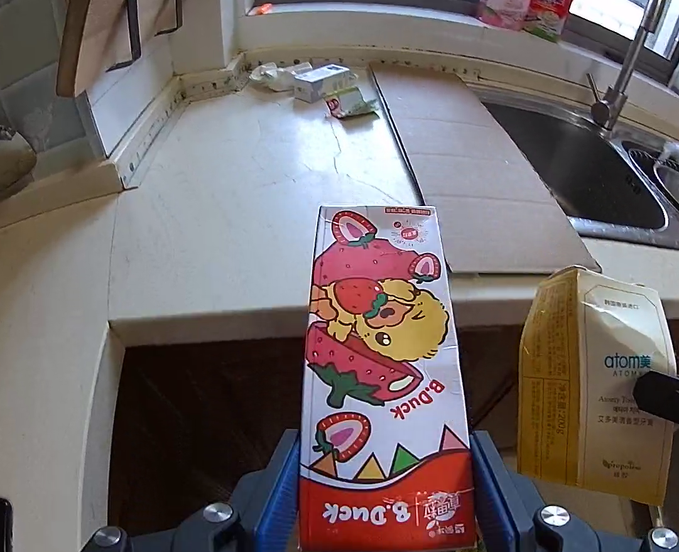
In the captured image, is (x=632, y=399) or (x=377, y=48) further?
(x=377, y=48)

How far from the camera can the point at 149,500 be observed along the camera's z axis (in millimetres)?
321

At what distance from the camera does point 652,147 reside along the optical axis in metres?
0.631

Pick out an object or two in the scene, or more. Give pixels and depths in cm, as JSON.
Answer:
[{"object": "green wrapper", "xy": [352, 104], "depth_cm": 50.6}]

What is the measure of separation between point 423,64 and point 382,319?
26.89 inches

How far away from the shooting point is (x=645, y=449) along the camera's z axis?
0.385 feet

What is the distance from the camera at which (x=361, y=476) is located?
0.322 ft

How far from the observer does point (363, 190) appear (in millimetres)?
381

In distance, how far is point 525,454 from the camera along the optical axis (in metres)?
0.165

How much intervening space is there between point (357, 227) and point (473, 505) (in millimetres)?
114

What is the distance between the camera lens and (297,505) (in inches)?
3.75

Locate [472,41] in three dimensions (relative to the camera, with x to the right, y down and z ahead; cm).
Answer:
(23.5, -46.6, 61.7)

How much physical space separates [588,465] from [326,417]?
0.125m

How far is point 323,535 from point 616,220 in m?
0.740

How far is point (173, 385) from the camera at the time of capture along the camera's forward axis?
38.7 centimetres

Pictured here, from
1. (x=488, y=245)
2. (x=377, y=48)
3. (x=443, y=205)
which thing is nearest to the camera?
(x=488, y=245)

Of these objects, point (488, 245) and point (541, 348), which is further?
point (488, 245)

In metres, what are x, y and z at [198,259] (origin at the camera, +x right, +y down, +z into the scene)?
(-0.121, -0.018, 0.320)
